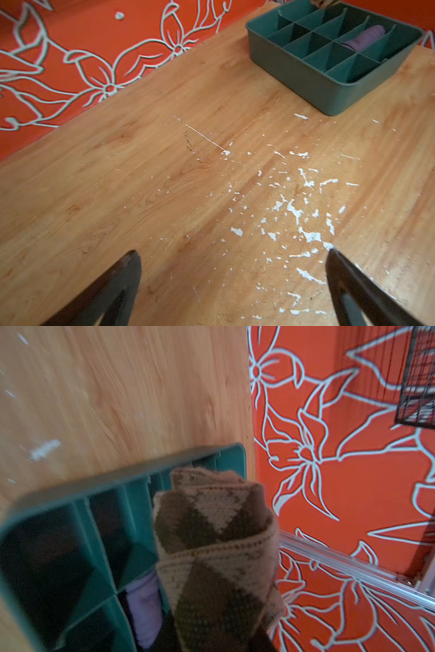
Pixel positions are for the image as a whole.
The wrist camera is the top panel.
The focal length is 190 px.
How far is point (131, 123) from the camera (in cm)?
44.7
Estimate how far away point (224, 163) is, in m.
0.360
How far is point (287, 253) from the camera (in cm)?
26.8
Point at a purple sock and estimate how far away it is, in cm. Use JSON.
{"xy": [366, 38], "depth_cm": 41.0}
